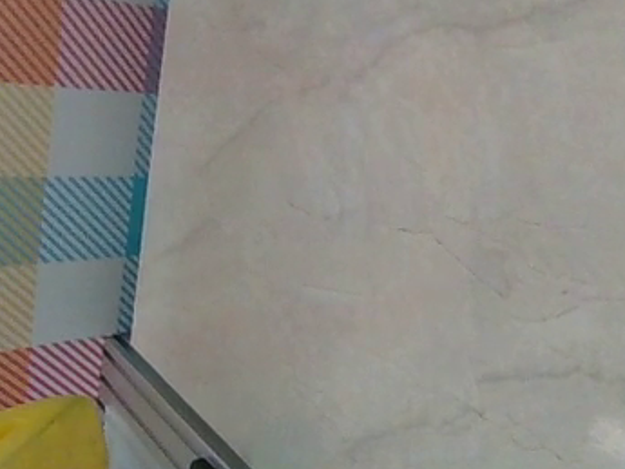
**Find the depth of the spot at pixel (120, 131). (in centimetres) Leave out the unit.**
72.6

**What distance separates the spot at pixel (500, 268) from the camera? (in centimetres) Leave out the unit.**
36.6

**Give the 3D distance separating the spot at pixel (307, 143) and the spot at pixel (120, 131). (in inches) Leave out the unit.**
11.9

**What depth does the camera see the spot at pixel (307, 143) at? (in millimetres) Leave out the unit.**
493

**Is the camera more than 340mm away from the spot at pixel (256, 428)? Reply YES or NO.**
YES.

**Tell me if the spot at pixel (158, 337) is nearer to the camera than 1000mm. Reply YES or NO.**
YES.

